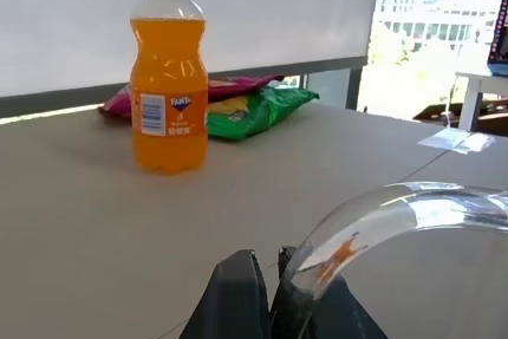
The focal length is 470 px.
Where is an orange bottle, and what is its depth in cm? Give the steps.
Position in the image: (168, 75)
Edge pixels: (135, 63), (202, 63)
Span in pixels = 202 - 135 = 67 px
Physical span: about 5.4 cm
Distance = focal length * physical span / span in pixels = 470 * 5.4 / 67 = 37.9 cm
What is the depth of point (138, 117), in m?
0.38
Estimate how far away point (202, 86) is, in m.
0.38
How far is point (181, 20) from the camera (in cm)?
35.2
